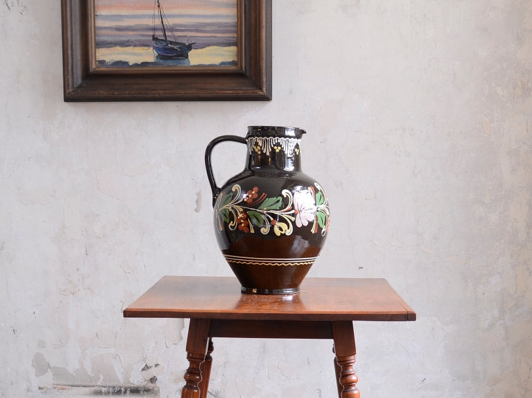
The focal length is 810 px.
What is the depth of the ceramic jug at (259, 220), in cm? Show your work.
Edges: (267, 125), (267, 294)
Real span: about 37.3 cm
Span in the image = 294 - 125 = 169 px
Depth = focal length * real span / span in the image = 810 * 37.3 / 169 = 178.8 cm
